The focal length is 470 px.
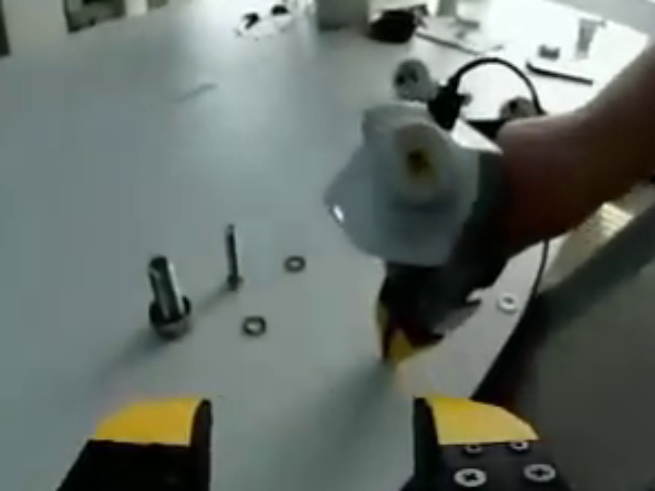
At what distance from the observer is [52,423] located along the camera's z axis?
278 mm

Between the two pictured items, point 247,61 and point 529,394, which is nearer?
point 529,394

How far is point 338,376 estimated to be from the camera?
1.099ft

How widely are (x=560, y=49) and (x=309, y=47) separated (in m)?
0.674

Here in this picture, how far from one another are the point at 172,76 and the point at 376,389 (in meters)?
0.658

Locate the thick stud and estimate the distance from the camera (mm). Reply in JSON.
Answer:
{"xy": [167, 294], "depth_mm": 330}

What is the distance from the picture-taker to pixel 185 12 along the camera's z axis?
3.738 ft

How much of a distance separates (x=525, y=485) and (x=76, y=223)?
18.89 inches

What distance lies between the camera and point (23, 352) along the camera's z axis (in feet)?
1.046

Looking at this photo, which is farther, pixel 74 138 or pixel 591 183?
pixel 74 138

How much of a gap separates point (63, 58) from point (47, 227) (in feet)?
2.075

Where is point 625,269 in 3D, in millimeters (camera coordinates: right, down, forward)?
(223, 24, 304)

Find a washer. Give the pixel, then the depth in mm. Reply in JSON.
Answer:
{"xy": [252, 325], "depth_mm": 366}

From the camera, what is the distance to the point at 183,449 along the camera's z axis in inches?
3.48

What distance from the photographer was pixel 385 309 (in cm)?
32.4

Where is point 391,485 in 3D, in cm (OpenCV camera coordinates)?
(4.2, 15.4, 27.2)

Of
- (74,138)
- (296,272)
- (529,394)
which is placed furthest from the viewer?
(74,138)

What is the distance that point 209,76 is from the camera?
2.476 ft

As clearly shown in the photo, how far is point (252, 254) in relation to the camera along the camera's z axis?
42.7 centimetres
